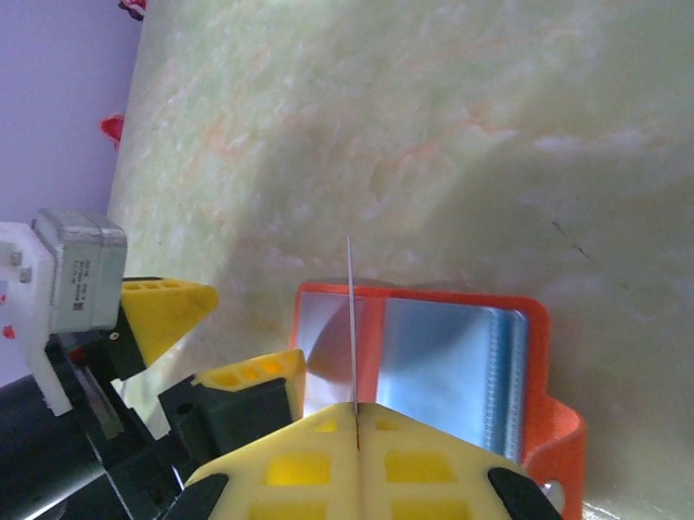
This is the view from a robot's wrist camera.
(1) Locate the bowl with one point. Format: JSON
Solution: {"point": null}
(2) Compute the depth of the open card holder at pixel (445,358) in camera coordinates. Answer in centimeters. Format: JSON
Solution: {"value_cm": 17.3}
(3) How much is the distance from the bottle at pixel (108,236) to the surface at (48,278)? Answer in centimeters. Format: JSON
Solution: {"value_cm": null}
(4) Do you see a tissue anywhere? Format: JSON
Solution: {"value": false}
